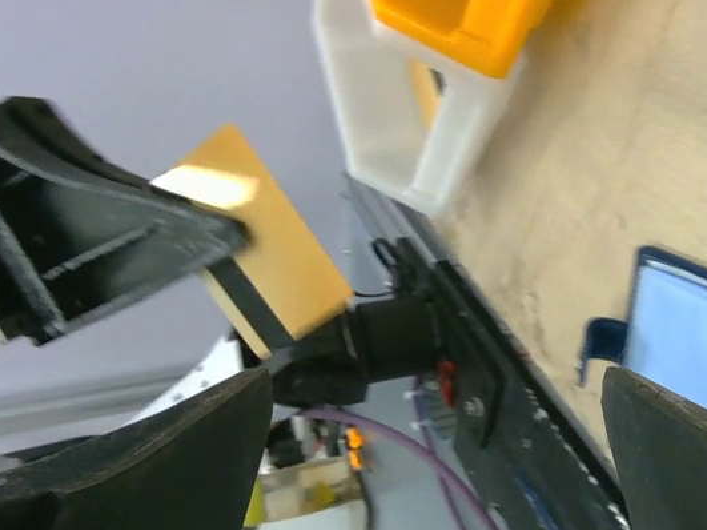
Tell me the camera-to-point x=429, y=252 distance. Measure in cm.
About 48.0 centimeters.

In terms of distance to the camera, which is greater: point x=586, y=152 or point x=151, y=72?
Point x=151, y=72 is farther.

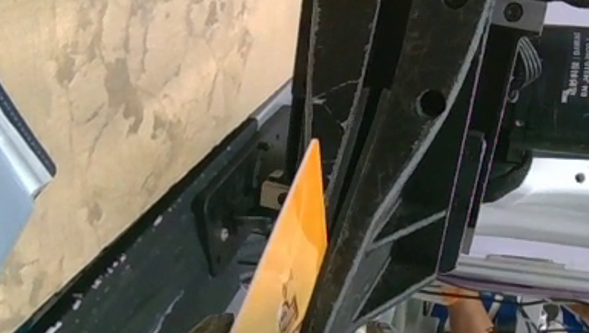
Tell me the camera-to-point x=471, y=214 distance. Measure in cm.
About 23.1 centimeters.

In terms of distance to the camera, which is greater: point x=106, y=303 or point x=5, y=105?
Point x=106, y=303 is farther.

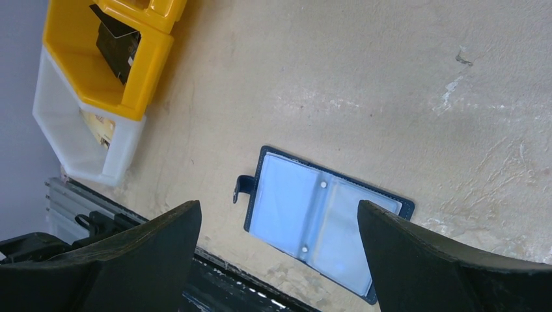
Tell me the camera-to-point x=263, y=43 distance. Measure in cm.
About 29.4 centimeters.

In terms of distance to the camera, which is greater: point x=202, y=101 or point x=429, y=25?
Point x=202, y=101 is farther.

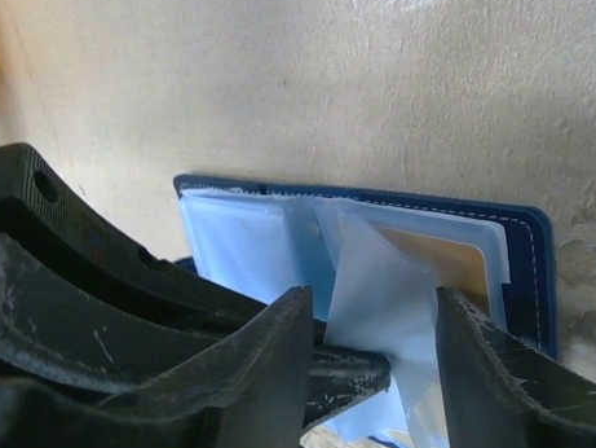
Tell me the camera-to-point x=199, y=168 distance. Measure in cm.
About 23.0 centimeters.

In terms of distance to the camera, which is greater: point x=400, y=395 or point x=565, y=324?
Point x=400, y=395 is farther.

